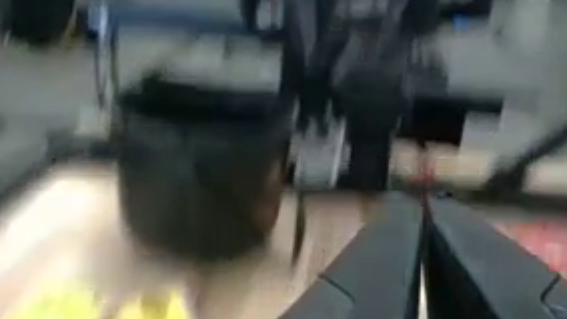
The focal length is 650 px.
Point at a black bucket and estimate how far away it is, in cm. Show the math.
Location: (177, 203)
Edge pixels: (119, 162), (282, 182)
Size in pixels = √((282 − 119)² + (182 − 162)²) = 164 px
Actual size ≈ 14.3 cm
Distance = focal length × actual size / size in pixels = 650 × 14.3 / 164 = 56.7 cm
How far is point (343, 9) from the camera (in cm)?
49.1
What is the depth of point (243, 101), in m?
0.676
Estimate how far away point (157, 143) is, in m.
0.533
